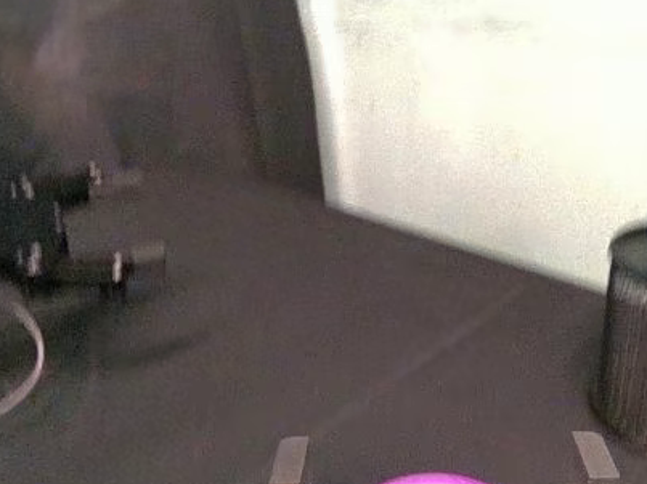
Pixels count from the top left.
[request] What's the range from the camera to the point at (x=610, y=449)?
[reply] ~12.2 in
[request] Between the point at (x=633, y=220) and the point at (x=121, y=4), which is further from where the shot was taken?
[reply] the point at (x=121, y=4)
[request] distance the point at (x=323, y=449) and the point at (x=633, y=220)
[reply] ~20.6 in
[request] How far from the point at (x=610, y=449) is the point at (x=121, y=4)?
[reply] ~29.9 in
